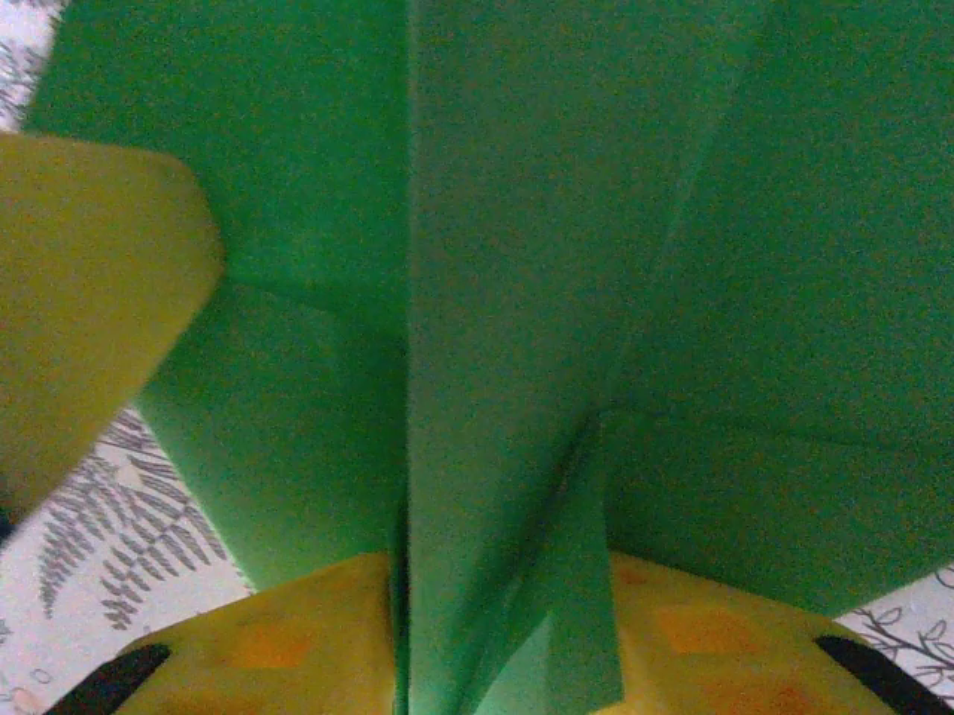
Up or down from the gripper's aim in the wrist cam: how far to the folded keel at pixel (507, 298)? In meters, please. up by 0.050
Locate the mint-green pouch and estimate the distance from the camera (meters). No mint-green pouch visible
